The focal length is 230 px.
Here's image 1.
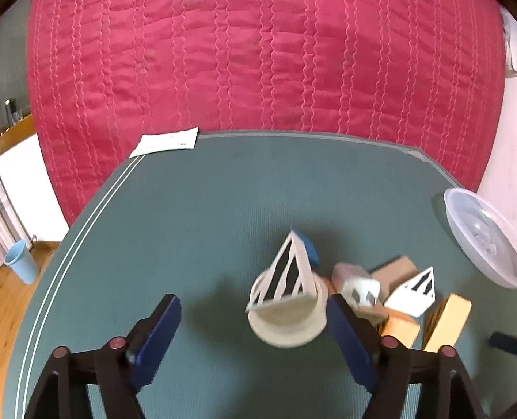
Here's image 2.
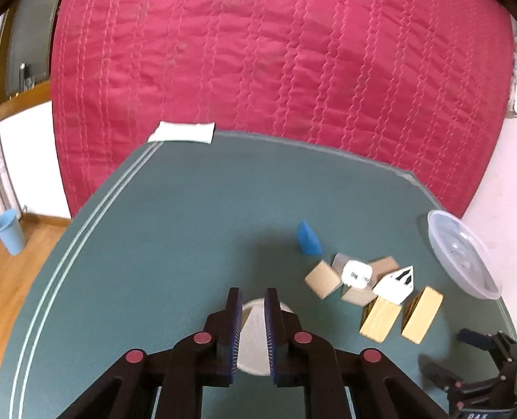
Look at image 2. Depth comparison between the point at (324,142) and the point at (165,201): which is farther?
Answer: the point at (324,142)
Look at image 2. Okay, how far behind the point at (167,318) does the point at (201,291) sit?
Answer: 1.2 in
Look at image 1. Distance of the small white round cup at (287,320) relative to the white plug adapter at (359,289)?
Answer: 2.2 in
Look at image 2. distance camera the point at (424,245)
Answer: 12.3 in
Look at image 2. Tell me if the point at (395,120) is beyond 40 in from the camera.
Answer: no
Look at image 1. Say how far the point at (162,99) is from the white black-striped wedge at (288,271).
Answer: 20.3 in
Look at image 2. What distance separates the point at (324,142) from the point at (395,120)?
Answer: 9.8 in
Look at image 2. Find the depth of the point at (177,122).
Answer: 21.3 in
